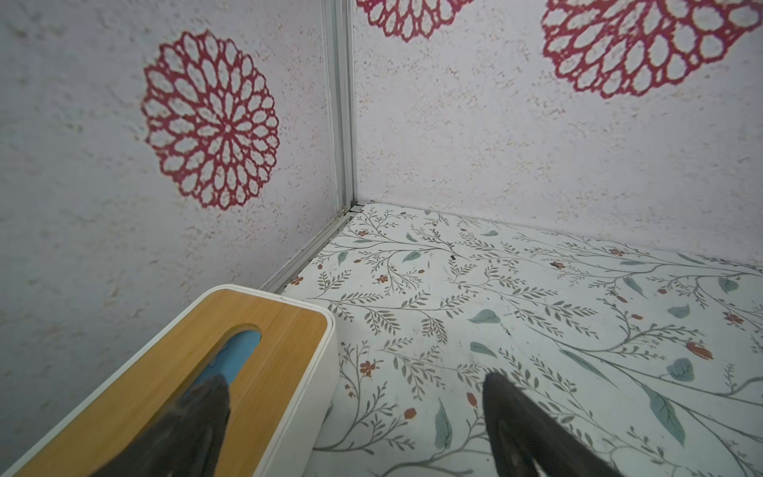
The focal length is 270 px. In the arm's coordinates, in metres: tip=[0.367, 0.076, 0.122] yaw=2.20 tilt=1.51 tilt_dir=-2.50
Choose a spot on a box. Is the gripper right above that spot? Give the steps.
Box: at (280, 326)
Going straight down, the gripper lands: below the image
Offset right in the image ~ -0.061 m
Offset up in the image ~ 0.085 m
Image right, in the arm's axes = (cos(yaw), sin(yaw)) = (cos(2.20), sin(2.20)) = (-0.589, 0.808)
Image up, in the arm's axes = (-sin(yaw), cos(yaw)) = (-0.808, -0.589)
Move = offset right * image right + offset up * image up = -0.061 * (-0.589, 0.808) + 0.085 * (-0.808, -0.589) = (-0.033, -0.099) m
Goal = tip + move = (0.367, 0.076) + (-0.033, -0.099) = (0.334, -0.023) m
Distance to move = sqrt((-0.033)**2 + (-0.099)**2) = 0.104 m
Lined up (within 0.02 m)? 0.104 >= 0.02, so no
